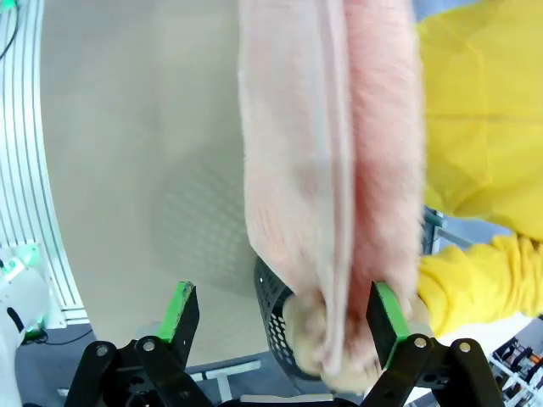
Q1. Which is closer to where the photo was taken from, the surface at x=204, y=337 or the surface at x=241, y=136? Reply in plain English.
A1. The surface at x=241, y=136 is in front.

Q2. Which is closer to where the photo was taken from, the surface at x=505, y=347 or the surface at x=127, y=103? Reply in plain English.
A2. The surface at x=127, y=103 is in front.

Q3. Which is closer to where the photo was taken from, the surface at x=200, y=378 or the surface at x=8, y=212? Reply in plain English.
A3. The surface at x=8, y=212 is in front.

Q4. Find the depth of the surface at x=132, y=267. Reply in plain English.
A4. About 538 millimetres.

Q5. how far apart the surface at x=8, y=212 and the surface at x=505, y=347
Reply in plain English.
A5. The distance is about 4285 millimetres.

Q6. Find the distance between the surface at x=132, y=267 and the surface at x=200, y=378. Reply in plain English.
A6. 1482 millimetres

